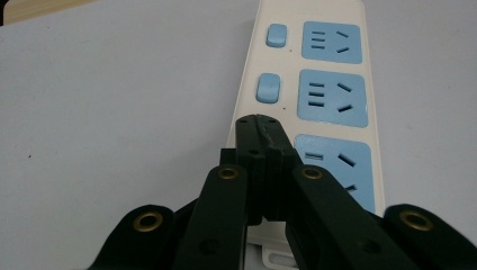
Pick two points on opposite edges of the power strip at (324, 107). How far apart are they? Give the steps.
Physical size: about 7.0 cm
Edges: (235, 107), (374, 107)
Size in pixels = 374 - 235 = 139 px
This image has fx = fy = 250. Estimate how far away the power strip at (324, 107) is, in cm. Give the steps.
Depth = focal length * physical size / size in pixels = 250 * 7.0 / 139 = 12.6 cm
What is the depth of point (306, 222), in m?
0.066
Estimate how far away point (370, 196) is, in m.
0.101
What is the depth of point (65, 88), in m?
0.176
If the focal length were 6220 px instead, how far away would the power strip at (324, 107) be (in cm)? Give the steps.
Depth = focal length * physical size / size in pixels = 6220 * 7.0 / 139 = 313.2 cm
